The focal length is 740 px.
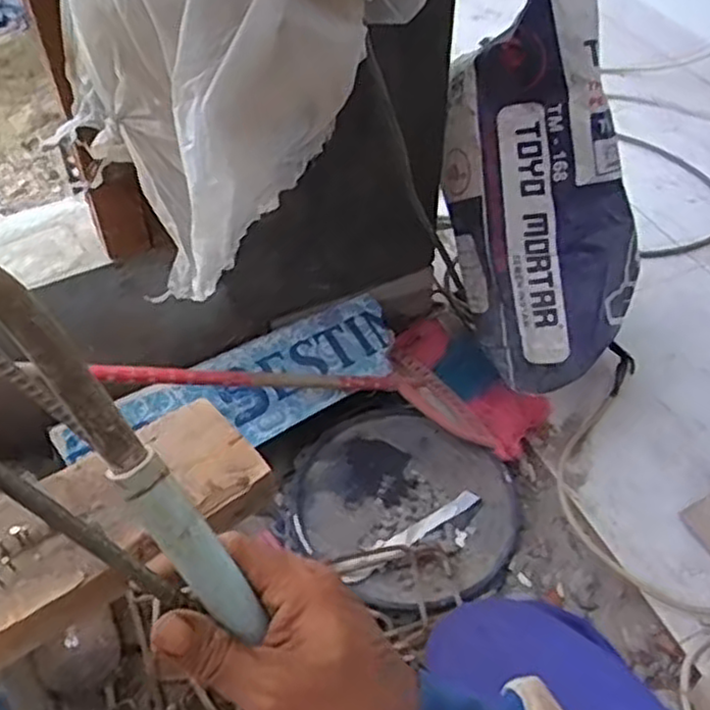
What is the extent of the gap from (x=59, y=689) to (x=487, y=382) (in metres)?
0.70

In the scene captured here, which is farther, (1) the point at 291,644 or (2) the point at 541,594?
(2) the point at 541,594

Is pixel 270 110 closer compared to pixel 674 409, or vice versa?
pixel 270 110

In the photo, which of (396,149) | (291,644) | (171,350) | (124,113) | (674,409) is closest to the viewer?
(291,644)

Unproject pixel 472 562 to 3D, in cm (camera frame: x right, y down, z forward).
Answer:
(14.8, 25.8, 92.8)

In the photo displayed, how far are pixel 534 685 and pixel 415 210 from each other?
0.69m

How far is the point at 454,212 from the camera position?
3.266 feet

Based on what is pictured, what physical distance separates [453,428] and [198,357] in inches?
14.27

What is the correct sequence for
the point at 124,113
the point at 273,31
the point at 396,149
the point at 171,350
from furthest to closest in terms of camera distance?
1. the point at 171,350
2. the point at 396,149
3. the point at 124,113
4. the point at 273,31

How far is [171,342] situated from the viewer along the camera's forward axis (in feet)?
3.22

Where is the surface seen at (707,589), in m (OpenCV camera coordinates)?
(0.434, 0.287, 0.902)

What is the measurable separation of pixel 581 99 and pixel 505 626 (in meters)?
0.58

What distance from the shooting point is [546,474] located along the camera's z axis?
3.378 ft

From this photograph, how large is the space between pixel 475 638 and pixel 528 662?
1.95 inches

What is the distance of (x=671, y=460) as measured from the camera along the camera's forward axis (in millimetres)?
1039

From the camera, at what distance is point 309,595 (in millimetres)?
348

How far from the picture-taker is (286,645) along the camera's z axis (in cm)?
34.3

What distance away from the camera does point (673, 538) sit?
955mm

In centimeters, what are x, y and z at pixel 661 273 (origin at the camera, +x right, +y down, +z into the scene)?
(54.7, -14.5, 128.7)

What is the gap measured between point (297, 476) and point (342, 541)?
113mm

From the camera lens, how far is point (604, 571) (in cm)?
93.0

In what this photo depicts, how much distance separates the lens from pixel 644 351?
1.16 metres
